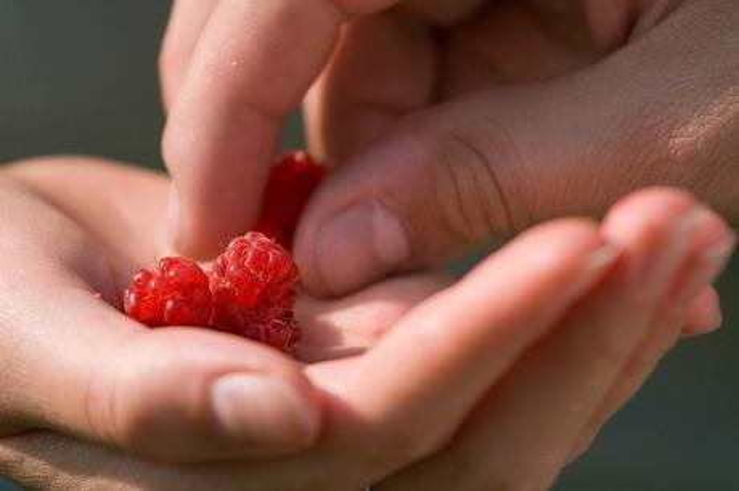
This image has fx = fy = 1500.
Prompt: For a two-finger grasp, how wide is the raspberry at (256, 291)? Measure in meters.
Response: approx. 0.018 meters

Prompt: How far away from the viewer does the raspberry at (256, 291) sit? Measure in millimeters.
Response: approx. 236 millimeters

